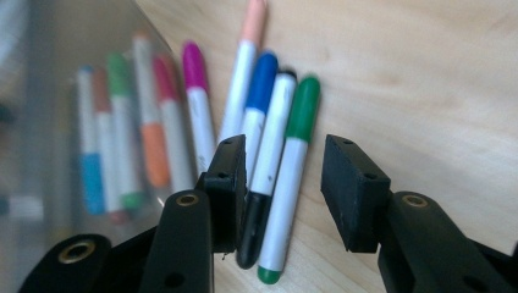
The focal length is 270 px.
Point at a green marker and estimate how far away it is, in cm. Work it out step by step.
Position in the image: (303, 114)
Opposite edges: (278, 177), (299, 182)
Span in the image = √((299 - 278)² + (182 - 177)²) = 22 px
Real span ≈ 1.4 cm
Depth = focal length × real span / span in the image = 270 × 1.4 / 22 = 17.2 cm
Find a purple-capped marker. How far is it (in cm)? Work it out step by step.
Position in the image: (194, 77)
Opposite edges: (189, 108), (208, 105)
Span in the image = √((208 - 189)² + (108 - 105)²) = 19 px
Real span ≈ 1.4 cm
Depth = focal length × real span / span in the image = 270 × 1.4 / 19 = 19.9 cm
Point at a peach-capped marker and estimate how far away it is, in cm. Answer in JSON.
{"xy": [152, 131], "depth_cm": 19.6}
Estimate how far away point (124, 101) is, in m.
0.213
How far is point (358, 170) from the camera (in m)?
0.077
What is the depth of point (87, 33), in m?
0.273
